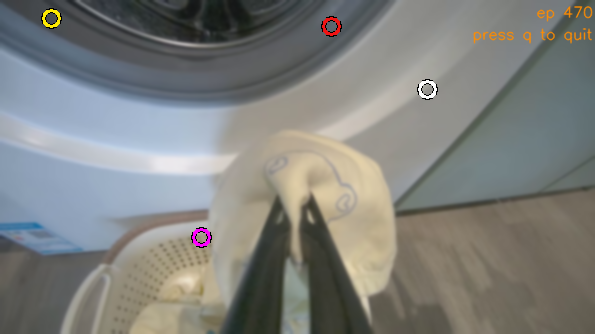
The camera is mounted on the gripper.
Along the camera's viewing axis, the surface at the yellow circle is 146mm out.
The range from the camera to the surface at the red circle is 171mm.
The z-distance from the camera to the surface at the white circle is 209mm.
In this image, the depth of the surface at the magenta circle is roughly 340mm.
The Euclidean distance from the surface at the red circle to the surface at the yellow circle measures 200mm.
